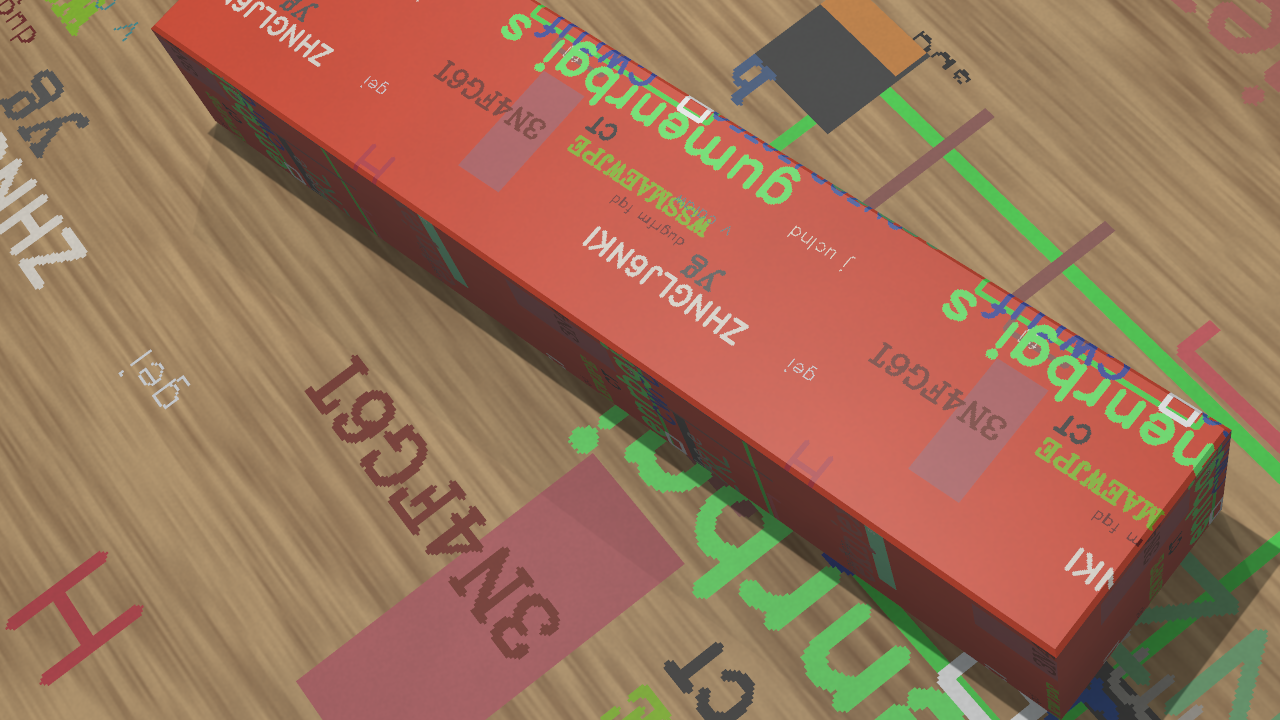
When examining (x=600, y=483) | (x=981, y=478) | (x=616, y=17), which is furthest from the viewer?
(x=616, y=17)

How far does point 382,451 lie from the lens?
390 mm

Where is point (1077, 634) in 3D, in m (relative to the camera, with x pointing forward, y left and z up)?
(0.318, -0.065, -0.041)

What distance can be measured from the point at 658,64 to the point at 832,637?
12.1 centimetres

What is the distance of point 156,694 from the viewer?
37.8 cm

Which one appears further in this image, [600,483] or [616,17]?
[616,17]

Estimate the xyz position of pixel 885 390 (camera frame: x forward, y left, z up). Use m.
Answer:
(0.338, -0.039, -0.005)

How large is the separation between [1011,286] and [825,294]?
0.158ft

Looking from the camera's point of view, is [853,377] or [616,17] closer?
[853,377]

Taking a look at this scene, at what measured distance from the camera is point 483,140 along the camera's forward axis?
37.4cm

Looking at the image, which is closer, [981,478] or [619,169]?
[981,478]

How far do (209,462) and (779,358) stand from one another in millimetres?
116

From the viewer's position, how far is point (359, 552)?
0.38 meters

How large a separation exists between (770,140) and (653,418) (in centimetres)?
6.4

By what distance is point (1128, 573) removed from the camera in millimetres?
323

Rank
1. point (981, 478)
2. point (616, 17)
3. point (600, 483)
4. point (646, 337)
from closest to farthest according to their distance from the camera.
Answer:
point (981, 478) → point (646, 337) → point (600, 483) → point (616, 17)

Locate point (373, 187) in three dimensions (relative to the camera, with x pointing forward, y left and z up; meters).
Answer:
(0.378, 0.047, 0.030)

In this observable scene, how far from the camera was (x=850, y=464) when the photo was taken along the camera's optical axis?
334mm

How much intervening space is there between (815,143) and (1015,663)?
112 mm

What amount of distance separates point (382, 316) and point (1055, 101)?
5.14 inches

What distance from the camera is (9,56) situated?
447 millimetres

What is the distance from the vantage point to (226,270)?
41.4 cm

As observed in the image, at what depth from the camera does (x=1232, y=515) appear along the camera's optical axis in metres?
0.35
